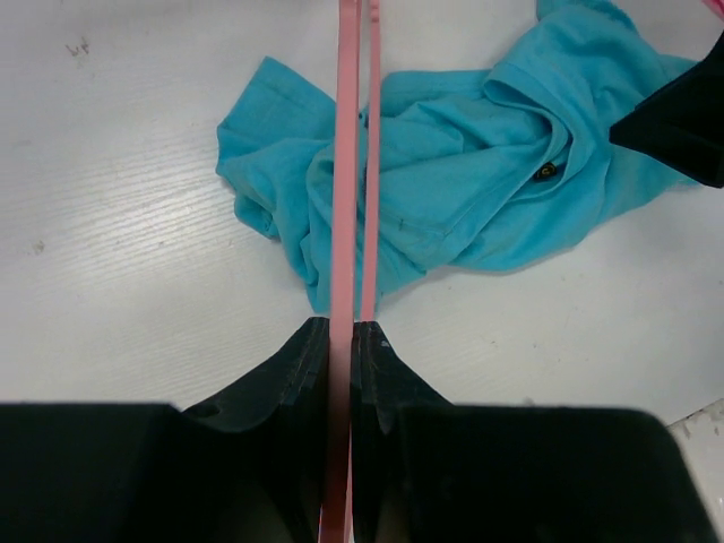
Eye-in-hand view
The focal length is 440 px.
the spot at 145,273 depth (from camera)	295 mm
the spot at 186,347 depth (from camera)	297 mm
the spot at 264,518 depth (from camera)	62 mm
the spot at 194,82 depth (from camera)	311 mm
